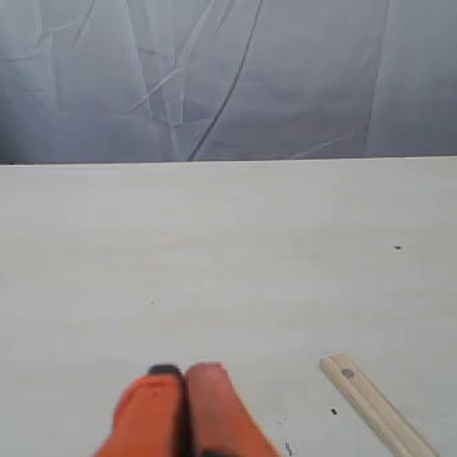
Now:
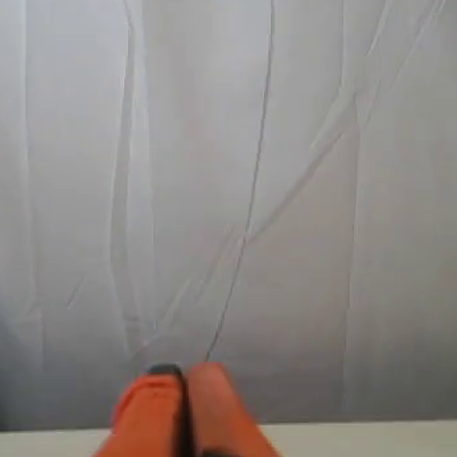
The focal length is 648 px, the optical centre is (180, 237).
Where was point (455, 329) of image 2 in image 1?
out of view
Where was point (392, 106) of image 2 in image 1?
out of view
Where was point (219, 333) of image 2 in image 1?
[242, 68]
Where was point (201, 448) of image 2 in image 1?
on the gripper
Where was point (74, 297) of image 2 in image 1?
[85, 27]
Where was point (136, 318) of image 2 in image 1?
[153, 52]
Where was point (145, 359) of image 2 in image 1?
[164, 98]
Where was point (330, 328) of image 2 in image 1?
[362, 61]
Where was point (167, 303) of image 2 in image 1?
[185, 33]
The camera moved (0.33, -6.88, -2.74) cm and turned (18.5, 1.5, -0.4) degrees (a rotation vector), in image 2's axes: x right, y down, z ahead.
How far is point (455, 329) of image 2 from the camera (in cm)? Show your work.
Match in image 1: out of view, so can't triangulate
Depth ≈ 88.1 cm
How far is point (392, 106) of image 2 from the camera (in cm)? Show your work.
Match in image 1: out of view, so can't triangulate
Depth ≈ 79.5 cm
